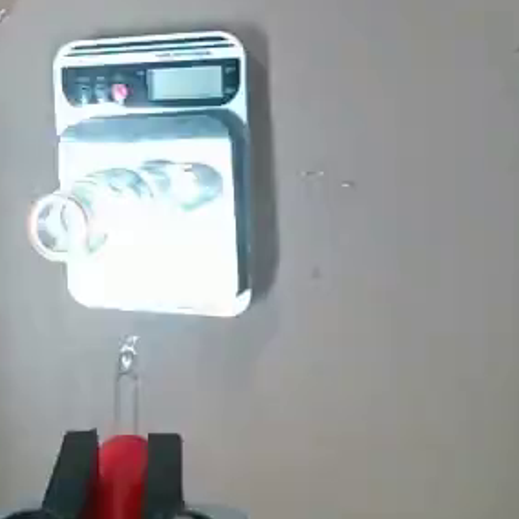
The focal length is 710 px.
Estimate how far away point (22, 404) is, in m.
0.631
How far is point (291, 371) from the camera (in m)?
0.537
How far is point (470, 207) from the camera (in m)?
0.471
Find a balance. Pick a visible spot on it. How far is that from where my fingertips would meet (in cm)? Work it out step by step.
Where the fingertips would meet: at (126, 466), depth ~ 15.6 cm
Balance: at (145, 223), depth ~ 52.1 cm
Forward = object depth - fingertip depth = 52.1 - 15.6 = 36.5 cm
Right of the fingertips ~ -0.6 cm
Down from the fingertips ~ -5.1 cm
Total distance = sqrt(forward**2 + right**2 + down**2) = sqrt(36.5**2 + (-0.6)**2 + (-5.1)**2) = 36.9 cm
